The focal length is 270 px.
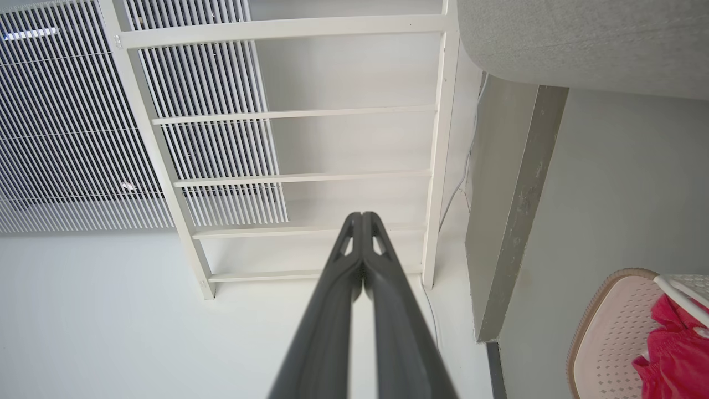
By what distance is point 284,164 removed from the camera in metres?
1.060

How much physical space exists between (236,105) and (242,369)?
94.5 centimetres

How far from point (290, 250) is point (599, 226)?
3.162ft

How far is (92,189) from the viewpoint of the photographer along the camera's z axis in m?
1.079

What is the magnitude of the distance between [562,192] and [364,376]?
2.786 ft

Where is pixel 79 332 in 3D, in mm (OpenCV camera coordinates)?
(-1147, 551, 1058)

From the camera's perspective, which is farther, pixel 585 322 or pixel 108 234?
pixel 108 234

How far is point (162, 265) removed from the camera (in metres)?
1.144

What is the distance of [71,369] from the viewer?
1010 mm

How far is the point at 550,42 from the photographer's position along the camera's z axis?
0.210 m

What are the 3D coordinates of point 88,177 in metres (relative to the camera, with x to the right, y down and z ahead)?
(-1.079, -0.085, 1.050)

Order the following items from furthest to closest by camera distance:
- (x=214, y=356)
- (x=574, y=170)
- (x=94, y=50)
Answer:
(x=214, y=356)
(x=94, y=50)
(x=574, y=170)

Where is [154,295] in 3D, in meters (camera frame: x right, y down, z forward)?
(-0.842, 0.401, 1.104)

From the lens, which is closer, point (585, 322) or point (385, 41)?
point (585, 322)

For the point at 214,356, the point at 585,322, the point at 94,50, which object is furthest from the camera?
the point at 214,356

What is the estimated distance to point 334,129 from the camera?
101.1 cm

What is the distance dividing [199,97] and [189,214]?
16.40 inches

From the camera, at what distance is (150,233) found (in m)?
1.193

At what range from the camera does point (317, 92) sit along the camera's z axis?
94.2 cm

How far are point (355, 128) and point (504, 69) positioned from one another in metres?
0.727

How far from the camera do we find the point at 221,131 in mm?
854

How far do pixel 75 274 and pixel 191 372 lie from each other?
0.707 metres
